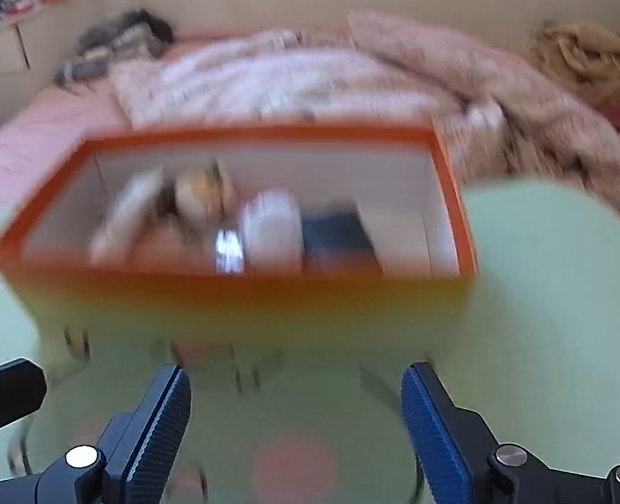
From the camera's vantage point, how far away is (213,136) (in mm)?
265

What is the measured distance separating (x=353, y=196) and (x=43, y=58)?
55.53 inches

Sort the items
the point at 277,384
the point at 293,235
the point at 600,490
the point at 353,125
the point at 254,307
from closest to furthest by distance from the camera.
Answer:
the point at 600,490, the point at 254,307, the point at 277,384, the point at 293,235, the point at 353,125

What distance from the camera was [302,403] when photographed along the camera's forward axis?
192 millimetres

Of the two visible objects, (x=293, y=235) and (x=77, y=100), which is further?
(x=77, y=100)

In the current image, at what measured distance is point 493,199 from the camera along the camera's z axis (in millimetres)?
299

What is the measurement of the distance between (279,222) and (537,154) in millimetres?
328

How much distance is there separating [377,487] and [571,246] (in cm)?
21.0

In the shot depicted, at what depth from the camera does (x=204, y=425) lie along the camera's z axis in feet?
0.605

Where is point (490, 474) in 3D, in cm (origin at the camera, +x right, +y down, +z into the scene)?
(3.5, 4.3, 6.9)

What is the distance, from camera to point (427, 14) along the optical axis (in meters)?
1.042

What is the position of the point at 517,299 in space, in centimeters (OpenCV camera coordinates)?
(12.2, 2.7, 23.0)

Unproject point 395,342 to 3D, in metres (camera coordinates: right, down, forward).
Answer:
(0.039, 0.041, 0.190)

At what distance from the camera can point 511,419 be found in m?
0.176

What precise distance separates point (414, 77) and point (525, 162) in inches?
6.37

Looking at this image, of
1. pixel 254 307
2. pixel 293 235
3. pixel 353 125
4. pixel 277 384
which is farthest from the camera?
pixel 353 125

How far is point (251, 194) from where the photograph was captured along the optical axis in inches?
11.41

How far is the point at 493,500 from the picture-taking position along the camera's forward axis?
65 millimetres

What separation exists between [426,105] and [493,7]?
84.2 centimetres

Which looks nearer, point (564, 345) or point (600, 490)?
point (600, 490)

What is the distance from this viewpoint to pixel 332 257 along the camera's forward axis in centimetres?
22.4

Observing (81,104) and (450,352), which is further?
(81,104)

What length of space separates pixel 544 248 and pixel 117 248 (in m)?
0.267
